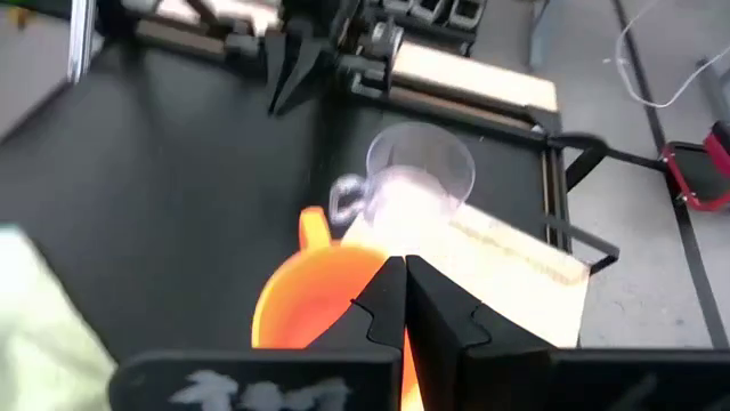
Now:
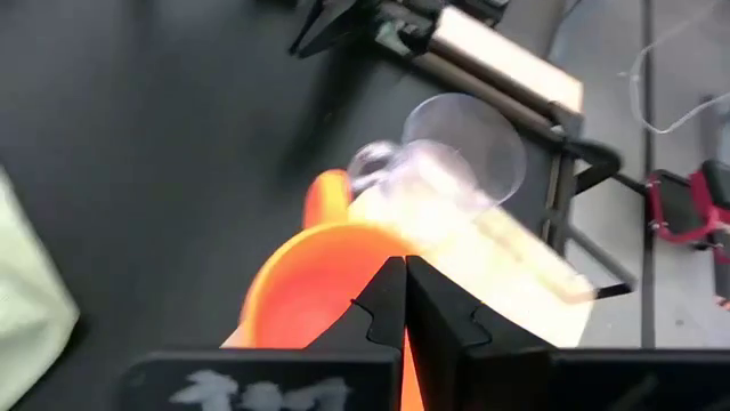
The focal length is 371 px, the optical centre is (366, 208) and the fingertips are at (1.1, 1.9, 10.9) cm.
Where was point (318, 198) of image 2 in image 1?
[303, 235]
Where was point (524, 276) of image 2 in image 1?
[516, 268]
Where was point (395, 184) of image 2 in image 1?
[374, 210]
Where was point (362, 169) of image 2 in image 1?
[338, 204]
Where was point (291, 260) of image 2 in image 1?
[287, 285]
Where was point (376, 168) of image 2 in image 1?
[351, 200]
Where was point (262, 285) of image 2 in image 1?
[264, 307]
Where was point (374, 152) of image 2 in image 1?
[346, 187]
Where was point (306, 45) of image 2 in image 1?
[281, 105]
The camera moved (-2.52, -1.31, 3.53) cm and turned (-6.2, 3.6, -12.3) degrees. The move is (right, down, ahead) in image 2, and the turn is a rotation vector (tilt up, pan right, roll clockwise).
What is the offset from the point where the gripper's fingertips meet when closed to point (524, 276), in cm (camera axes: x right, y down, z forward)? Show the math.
In image 1: (516, 268)
Lens distortion: small
Without the rotation = (516, 268) rotated by (6.2, -3.6, 12.3) degrees = (476, 254)
Disparity in x = 476 - 524 = -48 px
Pixels from centre = 476 - 366 = 110 px
Depth = (focal length · move right - pixels from centre · move ahead) / disparity = (371 · (-2.52) - 110 · 3.53) / (-48) = (-934.92 - 388.3) / (-48) = -1323.22 / (-48) = 27.6 cm
Right of the camera = (x - centre x) · depth / focal length = (524 - 366) · 27.6 / 371 = 11.8 cm
Down from the camera = (y - centre y) · depth / focal length = (276 - 208) · 27.6 / 371 = 5.1 cm
Offset = (right, down, depth) - fingertips = (11.8, 5.1, 27.6) - (1.1, 1.9, 10.9) = (10.7, 3.2, 16.7) cm
Between the fingers? no
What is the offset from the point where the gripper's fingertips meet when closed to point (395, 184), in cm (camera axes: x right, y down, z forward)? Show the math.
In image 1: (374, 210)
Lens distortion: small
Without the rotation = (374, 210) rotated by (6.2, -3.6, 12.3) degrees = (355, 169)
Disparity in x = 355 - 395 = -40 px
Pixels from centre = 355 - 366 = -11 px
Depth = (focal length · move right - pixels from centre · move ahead) / disparity = (371 · (-2.52) - (-11) · 3.53) / (-40) = (-934.92 - (-38.83)) / (-40) = -896.09 / (-40) = 22.4 cm
Right of the camera = (x - centre x) · depth / focal length = (395 - 366) · 22.4 / 371 = 1.8 cm
Down from the camera = (y - centre y) · depth / focal length = (184 - 208) · 22.4 / 371 = -1.4 cm
Offset = (right, down, depth) - fingertips = (1.8, -1.4, 22.4) - (1.1, 1.9, 10.9) = (0.7, -3.3, 11.5) cm
Between the fingers? no
